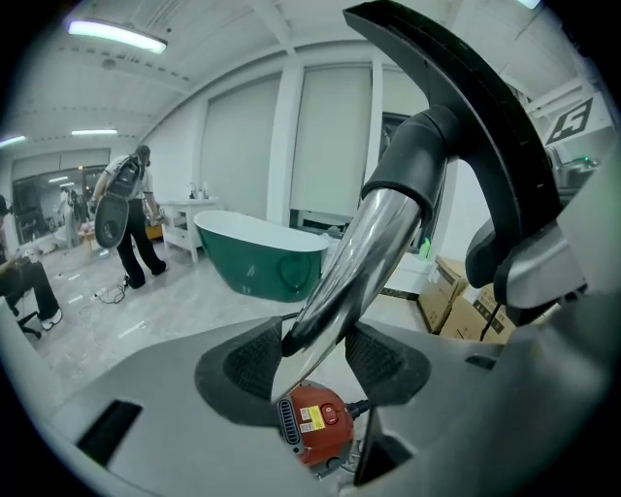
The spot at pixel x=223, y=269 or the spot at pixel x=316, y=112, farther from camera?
The spot at pixel x=316, y=112.
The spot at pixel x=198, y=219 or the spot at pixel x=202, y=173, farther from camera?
The spot at pixel x=202, y=173.
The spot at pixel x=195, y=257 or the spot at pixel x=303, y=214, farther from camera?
The spot at pixel x=303, y=214.
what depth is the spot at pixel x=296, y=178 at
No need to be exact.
1.6 m.
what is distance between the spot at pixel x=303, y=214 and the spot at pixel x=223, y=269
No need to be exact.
1.4 m.
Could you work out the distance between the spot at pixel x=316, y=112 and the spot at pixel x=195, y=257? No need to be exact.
2.3 m.
